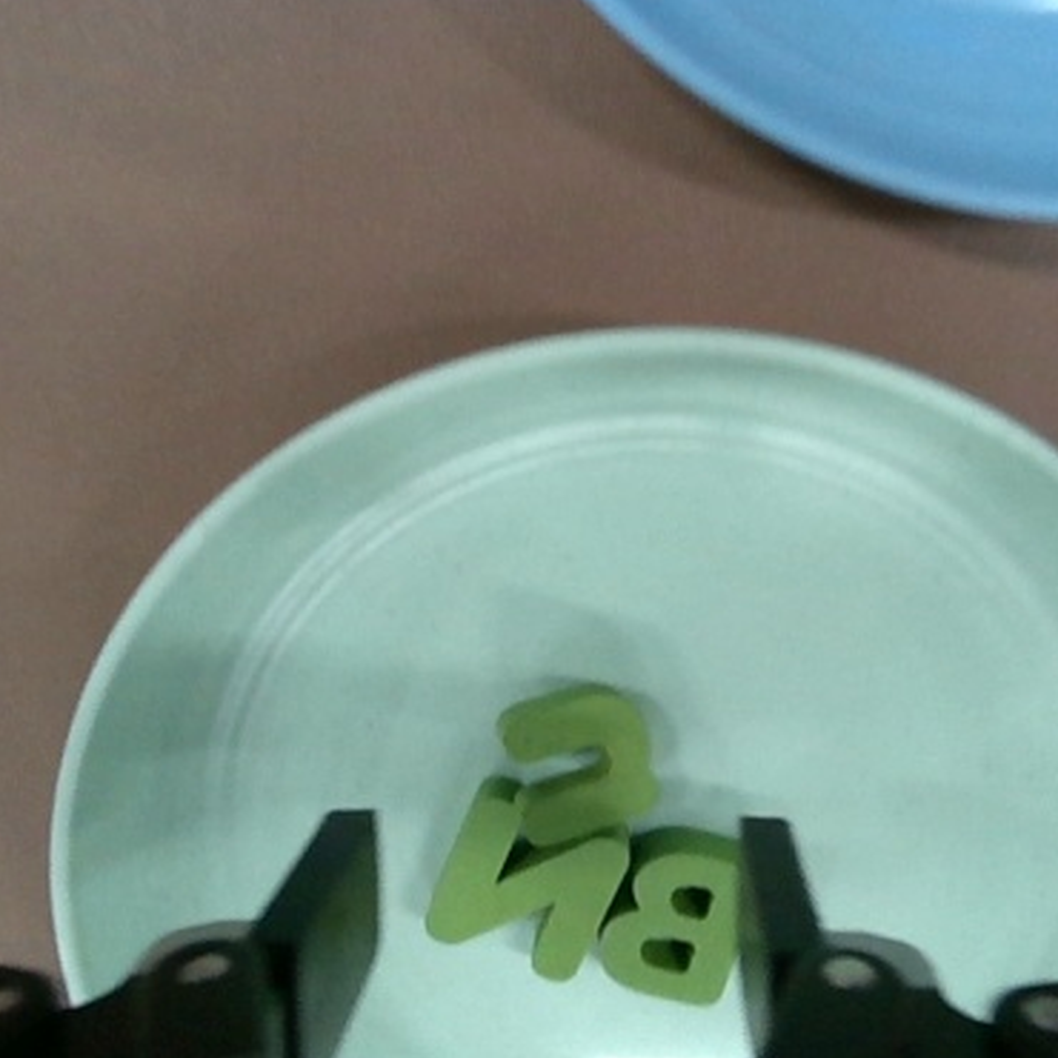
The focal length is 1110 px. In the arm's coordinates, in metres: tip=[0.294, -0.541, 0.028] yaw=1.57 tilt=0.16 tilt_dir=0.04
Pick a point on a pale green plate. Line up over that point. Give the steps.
Pale green plate: at (936, 590)
Where the gripper would land: (564, 821)
Offset right in the picture: about 0.063 m
Offset up in the picture: about 0.038 m
Picture right, in the arm's axes = (cos(yaw), sin(yaw)) = (cos(1.57), sin(1.57)) = (0.001, 1.000)
Picture up, in the arm's axes = (-sin(yaw), cos(yaw)) = (-1.000, 0.001)
Move = offset right * picture right + offset up * picture up = 0.063 * (0.001, 1.000) + 0.038 * (-1.000, 0.001) = (-0.038, 0.063) m
Goal = tip + move = (0.294, -0.541) + (-0.038, 0.063) = (0.256, -0.478) m
Length of the move = sqrt((-0.038)^2 + 0.063^2) = 0.074 m
Lined up before the move (within 0.02 m)? 0.074 >= 0.02, so no
